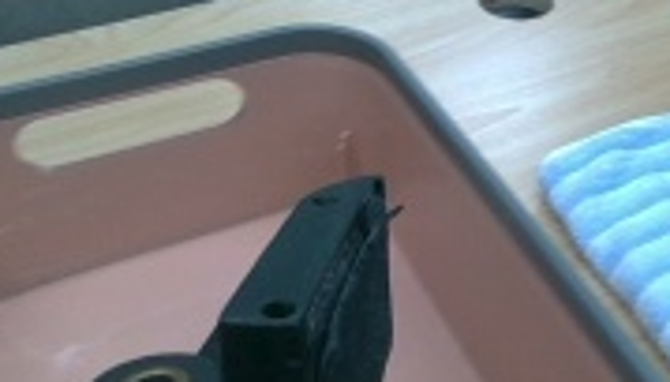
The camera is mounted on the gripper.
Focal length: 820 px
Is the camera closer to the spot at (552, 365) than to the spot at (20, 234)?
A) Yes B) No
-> A) Yes
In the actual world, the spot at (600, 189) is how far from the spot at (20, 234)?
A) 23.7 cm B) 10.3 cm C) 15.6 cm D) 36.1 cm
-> A) 23.7 cm
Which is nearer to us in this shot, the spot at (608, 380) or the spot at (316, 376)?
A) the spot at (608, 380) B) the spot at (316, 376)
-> B) the spot at (316, 376)
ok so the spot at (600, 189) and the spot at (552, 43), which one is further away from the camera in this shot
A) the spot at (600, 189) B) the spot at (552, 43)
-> B) the spot at (552, 43)
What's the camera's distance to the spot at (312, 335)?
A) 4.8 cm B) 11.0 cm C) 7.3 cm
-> C) 7.3 cm
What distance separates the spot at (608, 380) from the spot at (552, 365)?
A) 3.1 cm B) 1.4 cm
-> A) 3.1 cm
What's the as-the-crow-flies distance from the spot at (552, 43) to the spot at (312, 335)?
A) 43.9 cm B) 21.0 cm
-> A) 43.9 cm
